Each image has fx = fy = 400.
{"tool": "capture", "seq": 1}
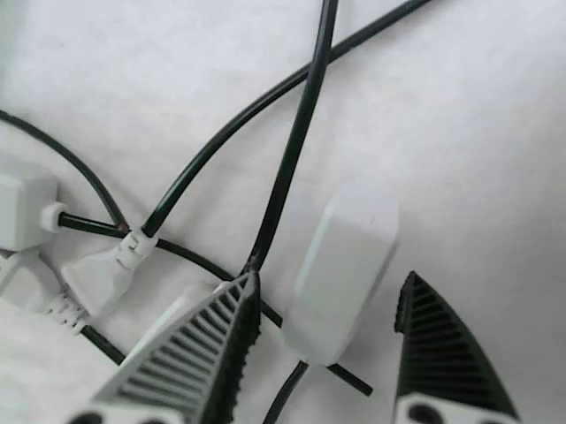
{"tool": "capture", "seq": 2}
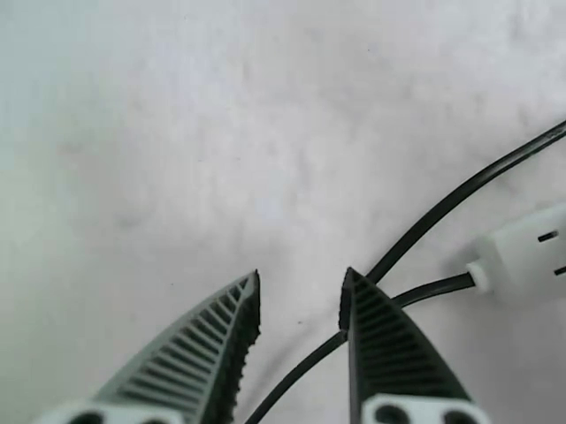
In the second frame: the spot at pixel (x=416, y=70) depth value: 148 millimetres
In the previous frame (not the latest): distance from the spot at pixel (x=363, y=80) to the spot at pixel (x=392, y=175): 28 millimetres
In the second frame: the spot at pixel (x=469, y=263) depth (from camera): 141 millimetres
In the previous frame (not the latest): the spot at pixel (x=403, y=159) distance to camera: 117 millimetres
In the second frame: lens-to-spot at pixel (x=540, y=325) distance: 139 millimetres
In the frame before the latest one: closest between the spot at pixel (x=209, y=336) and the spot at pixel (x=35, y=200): The spot at pixel (x=209, y=336)
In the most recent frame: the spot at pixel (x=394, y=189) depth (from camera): 147 millimetres
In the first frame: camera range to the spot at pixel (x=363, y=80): 113 millimetres
